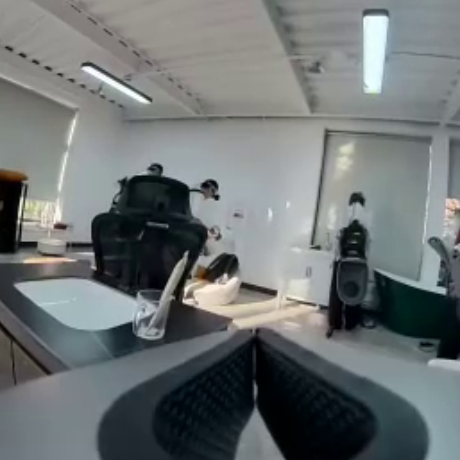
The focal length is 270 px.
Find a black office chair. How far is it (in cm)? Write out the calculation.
Position in the image: (151, 237)
Edges: (93, 254), (190, 213)
Apparent span = √((190 − 93)² + (254 − 213)²) = 105 px
Actual span ≈ 46.4 cm
Distance from the camera = focal length × actual span / apparent span = 270 × 46.4 / 105 = 119.3 cm
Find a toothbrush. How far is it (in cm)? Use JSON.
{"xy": [174, 274], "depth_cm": 59.0}
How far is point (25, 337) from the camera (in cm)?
44.5
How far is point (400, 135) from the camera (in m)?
3.625
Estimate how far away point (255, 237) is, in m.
3.976
